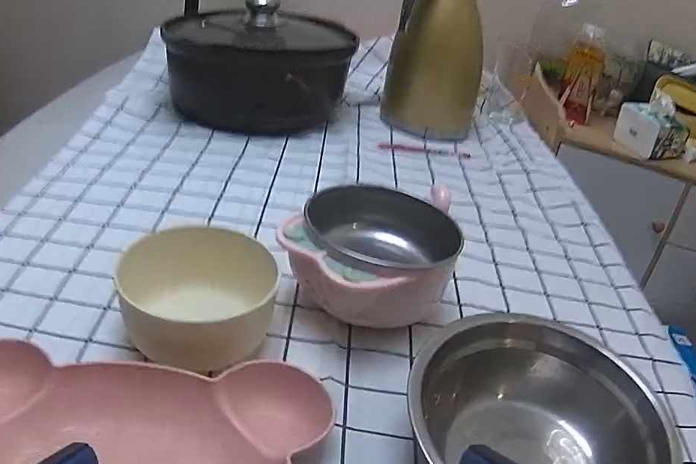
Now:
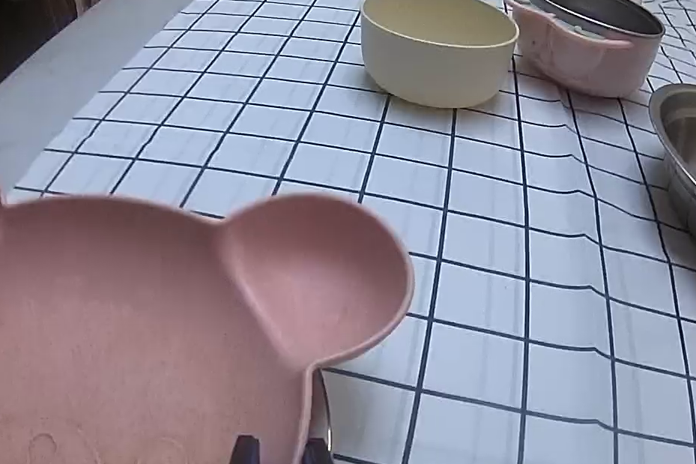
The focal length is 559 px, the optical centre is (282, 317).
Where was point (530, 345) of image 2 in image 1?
out of view
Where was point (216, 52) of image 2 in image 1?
[0, 292]
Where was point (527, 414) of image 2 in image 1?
out of view
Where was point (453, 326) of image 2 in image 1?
out of view
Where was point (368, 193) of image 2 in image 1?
out of view
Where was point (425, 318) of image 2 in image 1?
out of view
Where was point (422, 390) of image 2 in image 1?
out of view
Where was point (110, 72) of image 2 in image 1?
out of view
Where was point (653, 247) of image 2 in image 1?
out of view
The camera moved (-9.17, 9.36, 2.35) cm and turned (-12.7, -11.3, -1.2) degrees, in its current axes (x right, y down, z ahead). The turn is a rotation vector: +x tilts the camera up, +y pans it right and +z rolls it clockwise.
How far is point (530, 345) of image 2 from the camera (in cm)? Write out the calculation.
Same point in image 1: out of view, so can't triangulate
Estimated depth: about 23.8 cm
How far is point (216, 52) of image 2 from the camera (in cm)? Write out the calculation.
Same point in image 1: (0, 292)
Lens distortion: too large to triangulate
Estimated depth: about 41.3 cm
